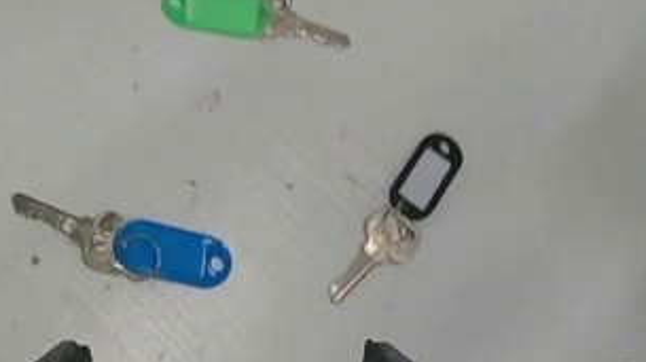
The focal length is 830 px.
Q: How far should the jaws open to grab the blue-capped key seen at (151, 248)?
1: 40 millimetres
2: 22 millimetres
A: 2
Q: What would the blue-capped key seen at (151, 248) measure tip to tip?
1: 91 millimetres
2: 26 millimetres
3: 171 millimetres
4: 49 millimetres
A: 4
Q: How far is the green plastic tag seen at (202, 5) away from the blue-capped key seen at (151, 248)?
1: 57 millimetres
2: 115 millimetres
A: 2
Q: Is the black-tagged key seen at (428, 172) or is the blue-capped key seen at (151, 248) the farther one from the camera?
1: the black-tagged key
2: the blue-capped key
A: 1
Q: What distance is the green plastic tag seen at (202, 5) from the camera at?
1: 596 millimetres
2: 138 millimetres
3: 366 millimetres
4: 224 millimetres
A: 3
